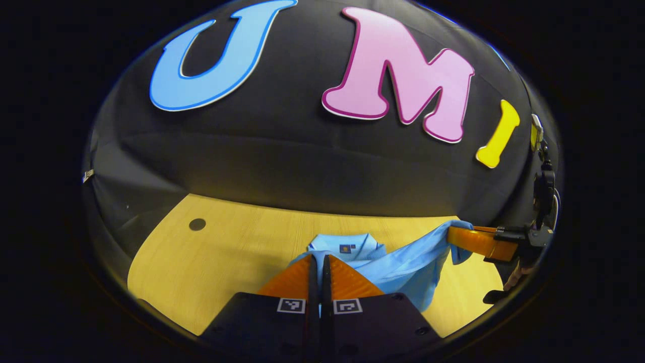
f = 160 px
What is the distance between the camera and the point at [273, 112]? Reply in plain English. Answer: Roughly 23.8 cm.
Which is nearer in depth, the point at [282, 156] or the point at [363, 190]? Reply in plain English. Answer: The point at [282, 156], by the look of it.
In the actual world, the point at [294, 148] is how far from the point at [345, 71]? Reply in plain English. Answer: Around 18.4 cm, point to point.
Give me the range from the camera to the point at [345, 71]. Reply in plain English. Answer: 19.5 cm.
